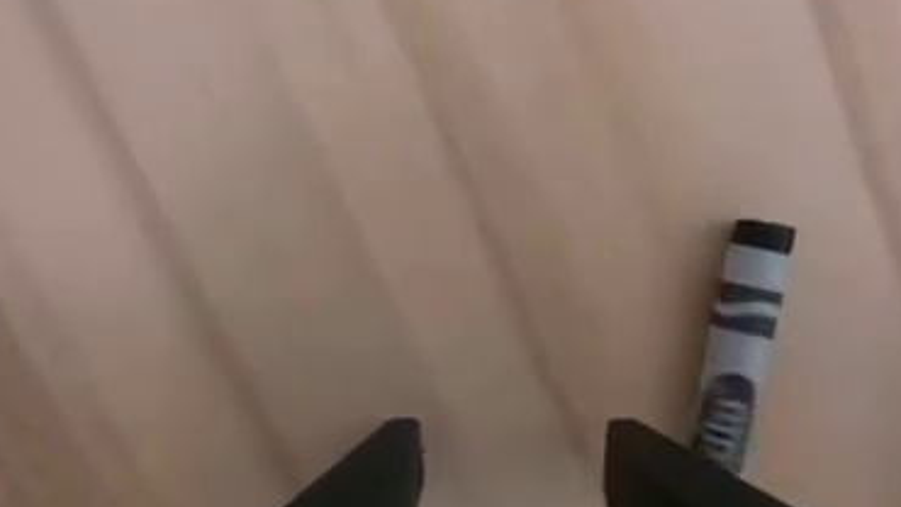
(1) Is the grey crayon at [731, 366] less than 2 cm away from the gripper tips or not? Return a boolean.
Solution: False
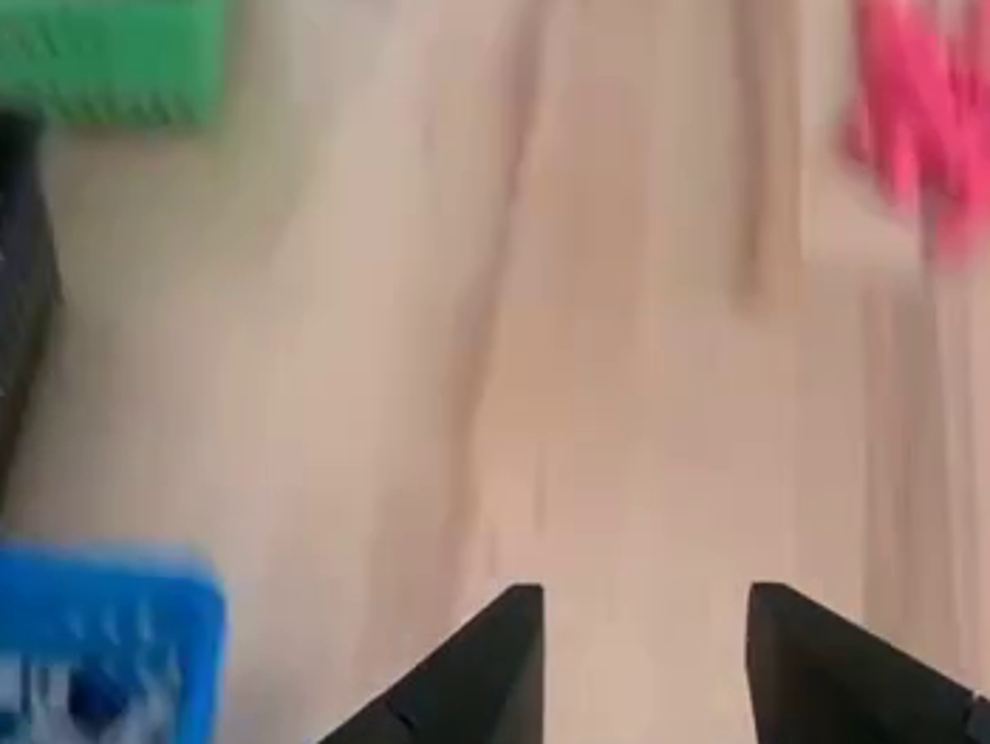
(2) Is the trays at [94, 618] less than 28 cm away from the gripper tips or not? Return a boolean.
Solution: True
